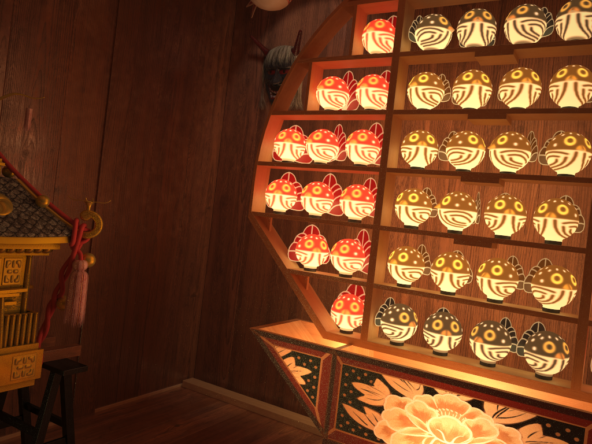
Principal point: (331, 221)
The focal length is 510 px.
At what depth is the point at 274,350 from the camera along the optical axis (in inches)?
77.9

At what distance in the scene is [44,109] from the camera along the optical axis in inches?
86.2

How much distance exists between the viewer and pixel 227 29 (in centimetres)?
312

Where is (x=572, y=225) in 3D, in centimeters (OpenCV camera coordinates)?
(77, 1, 163)

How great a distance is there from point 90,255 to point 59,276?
13 cm

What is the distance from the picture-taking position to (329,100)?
81.9 inches

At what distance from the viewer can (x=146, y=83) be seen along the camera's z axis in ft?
8.65

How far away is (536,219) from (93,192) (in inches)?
77.2

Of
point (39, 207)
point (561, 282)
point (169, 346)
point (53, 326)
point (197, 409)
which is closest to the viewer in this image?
point (561, 282)

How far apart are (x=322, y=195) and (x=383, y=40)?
2.12 feet

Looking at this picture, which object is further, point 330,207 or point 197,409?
point 197,409

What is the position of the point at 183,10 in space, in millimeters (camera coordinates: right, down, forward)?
(-813, -1162, 2803)

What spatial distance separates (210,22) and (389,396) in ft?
7.68

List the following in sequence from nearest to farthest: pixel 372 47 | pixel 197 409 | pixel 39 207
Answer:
pixel 39 207, pixel 372 47, pixel 197 409

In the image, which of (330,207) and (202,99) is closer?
(330,207)

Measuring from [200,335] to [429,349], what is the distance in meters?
1.72

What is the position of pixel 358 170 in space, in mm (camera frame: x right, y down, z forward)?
(103, -202, 1991)

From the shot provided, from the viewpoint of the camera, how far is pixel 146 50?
103 inches

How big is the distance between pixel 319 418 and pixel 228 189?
1.65 meters

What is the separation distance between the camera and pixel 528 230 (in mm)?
2266

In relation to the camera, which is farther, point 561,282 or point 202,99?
point 202,99

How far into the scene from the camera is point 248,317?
2981 mm

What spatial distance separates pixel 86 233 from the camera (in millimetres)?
1786
